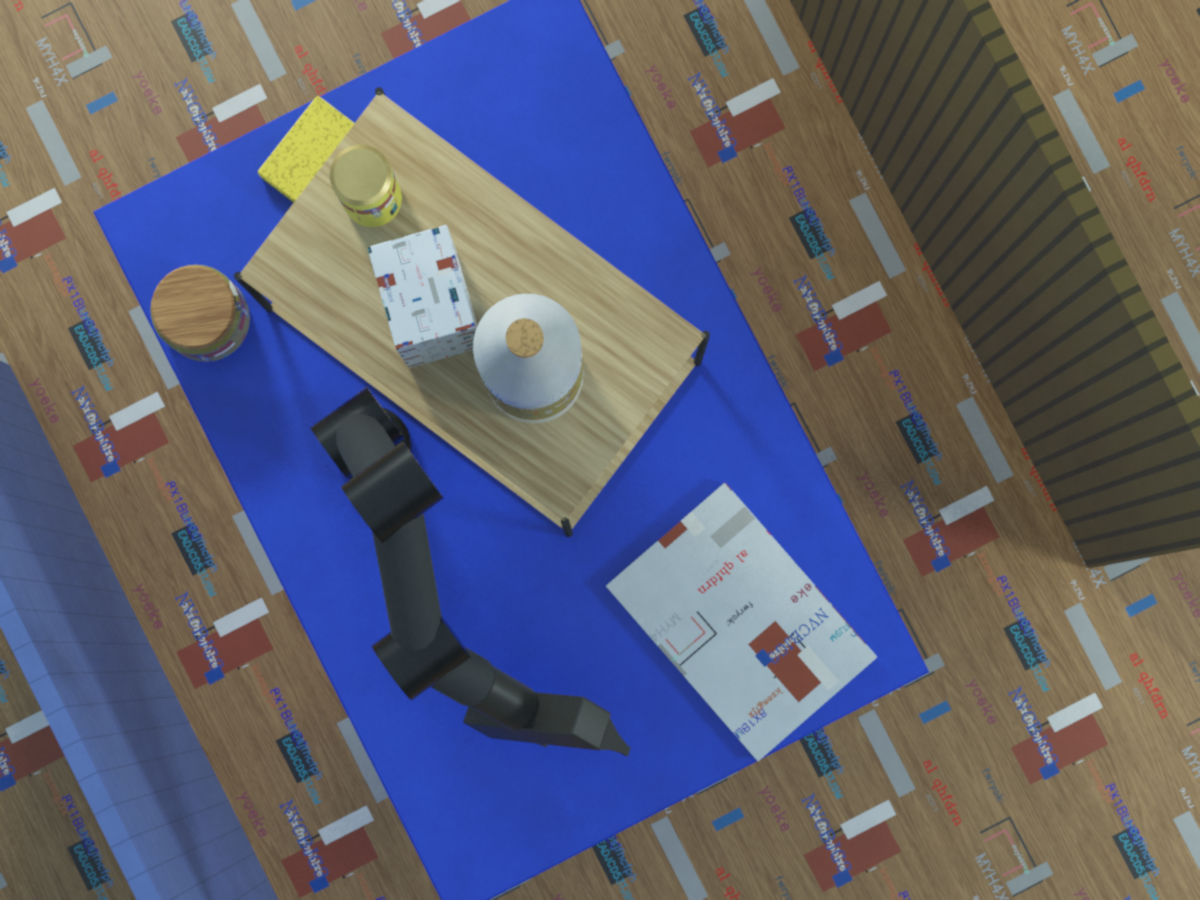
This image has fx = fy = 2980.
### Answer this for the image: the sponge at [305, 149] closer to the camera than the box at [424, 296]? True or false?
False

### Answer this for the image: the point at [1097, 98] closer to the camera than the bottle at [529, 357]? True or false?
False

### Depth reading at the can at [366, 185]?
2.54 metres

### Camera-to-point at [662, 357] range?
2.66 metres

